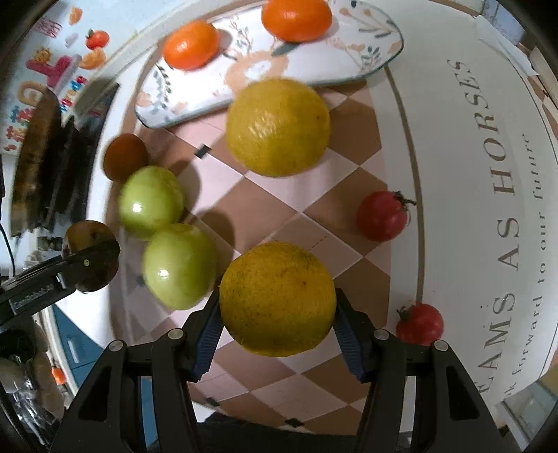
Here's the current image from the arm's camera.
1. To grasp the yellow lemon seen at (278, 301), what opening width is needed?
5.3 cm
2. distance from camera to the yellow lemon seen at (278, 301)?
8.3 cm
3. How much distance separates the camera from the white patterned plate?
16.5 cm
